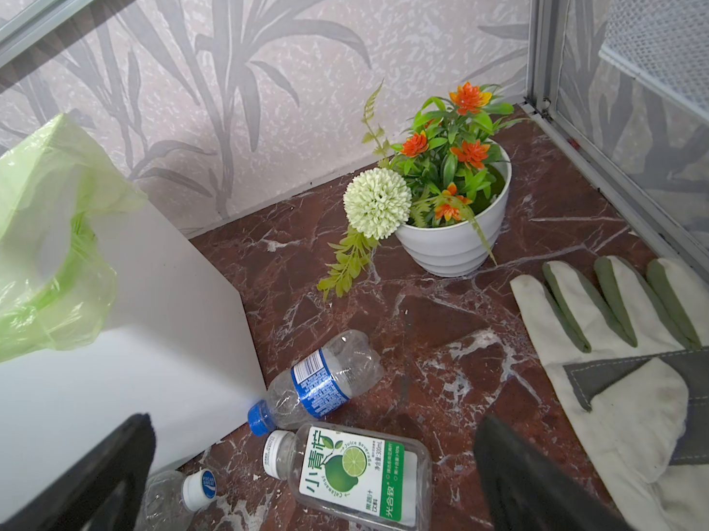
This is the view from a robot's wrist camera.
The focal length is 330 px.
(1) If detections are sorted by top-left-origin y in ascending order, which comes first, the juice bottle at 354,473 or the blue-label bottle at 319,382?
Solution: the blue-label bottle
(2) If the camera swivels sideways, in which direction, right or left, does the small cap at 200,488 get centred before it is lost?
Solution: left
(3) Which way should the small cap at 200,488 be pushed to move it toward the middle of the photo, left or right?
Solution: right
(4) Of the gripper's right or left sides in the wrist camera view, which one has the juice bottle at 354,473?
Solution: right
